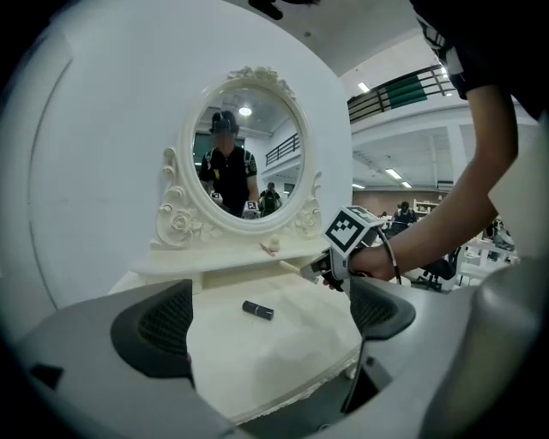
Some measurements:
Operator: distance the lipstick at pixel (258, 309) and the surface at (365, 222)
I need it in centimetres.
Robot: 28.8 cm
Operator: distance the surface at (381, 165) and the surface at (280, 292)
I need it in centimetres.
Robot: 460.3 cm
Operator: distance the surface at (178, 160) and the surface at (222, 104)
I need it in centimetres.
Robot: 29.8 cm
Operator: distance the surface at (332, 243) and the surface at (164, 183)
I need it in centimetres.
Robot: 48.8 cm
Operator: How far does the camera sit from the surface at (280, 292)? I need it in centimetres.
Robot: 36.0 cm
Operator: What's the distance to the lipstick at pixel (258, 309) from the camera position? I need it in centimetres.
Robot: 26.6 cm
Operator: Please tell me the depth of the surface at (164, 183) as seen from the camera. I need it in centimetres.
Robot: 33.0 cm
